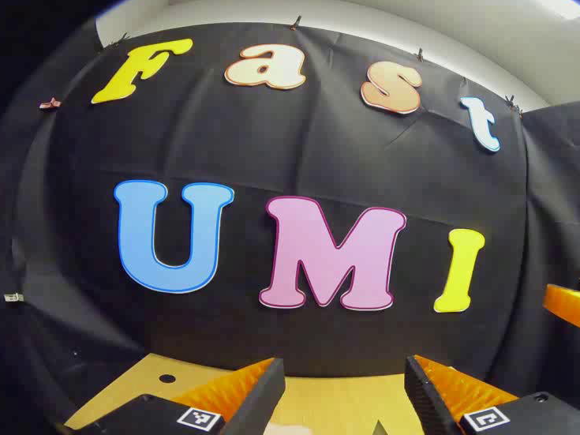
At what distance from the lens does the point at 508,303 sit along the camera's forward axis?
0.603 m

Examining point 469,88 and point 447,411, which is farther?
point 469,88

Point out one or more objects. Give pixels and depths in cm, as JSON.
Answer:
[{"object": "yellow table", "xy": [331, 406], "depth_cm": 48.3}]

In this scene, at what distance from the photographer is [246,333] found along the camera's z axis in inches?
23.73

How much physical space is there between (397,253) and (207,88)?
2.548 ft

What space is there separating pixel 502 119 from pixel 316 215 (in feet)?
2.866

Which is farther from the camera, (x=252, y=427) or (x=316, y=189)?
(x=316, y=189)

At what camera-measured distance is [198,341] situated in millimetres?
606

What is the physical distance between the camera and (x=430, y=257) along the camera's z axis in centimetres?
62.2

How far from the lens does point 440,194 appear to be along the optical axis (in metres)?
0.638

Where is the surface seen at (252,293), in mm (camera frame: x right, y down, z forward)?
(-102, 213, 609)

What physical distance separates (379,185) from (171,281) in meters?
0.623

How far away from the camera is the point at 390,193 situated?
627mm

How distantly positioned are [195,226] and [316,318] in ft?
1.358

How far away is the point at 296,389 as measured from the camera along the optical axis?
1.862 feet

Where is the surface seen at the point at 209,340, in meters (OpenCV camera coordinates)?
(-0.244, 0.372, 0.603)

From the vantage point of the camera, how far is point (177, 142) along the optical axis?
62.5 cm
